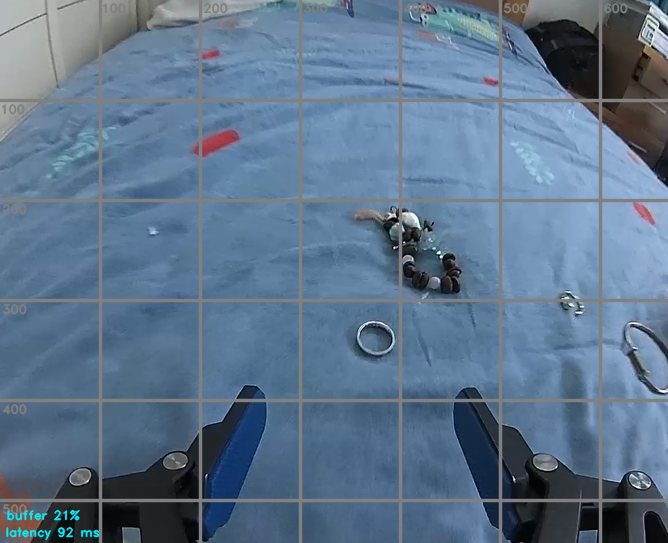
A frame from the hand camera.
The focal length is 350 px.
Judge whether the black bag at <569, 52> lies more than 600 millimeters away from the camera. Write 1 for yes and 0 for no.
1

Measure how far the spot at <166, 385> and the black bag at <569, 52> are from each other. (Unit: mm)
Around 1740 millimeters

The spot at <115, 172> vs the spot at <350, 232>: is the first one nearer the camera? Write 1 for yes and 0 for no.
0

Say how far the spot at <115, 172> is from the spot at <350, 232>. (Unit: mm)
Around 229 millimeters

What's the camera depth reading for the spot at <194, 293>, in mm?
Around 194 millimeters

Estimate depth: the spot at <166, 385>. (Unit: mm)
Around 158 millimeters

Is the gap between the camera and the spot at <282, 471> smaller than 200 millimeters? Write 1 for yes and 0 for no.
1

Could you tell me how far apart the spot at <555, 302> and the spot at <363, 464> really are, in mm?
Around 175 millimeters

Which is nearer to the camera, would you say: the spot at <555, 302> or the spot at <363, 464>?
The spot at <363, 464>

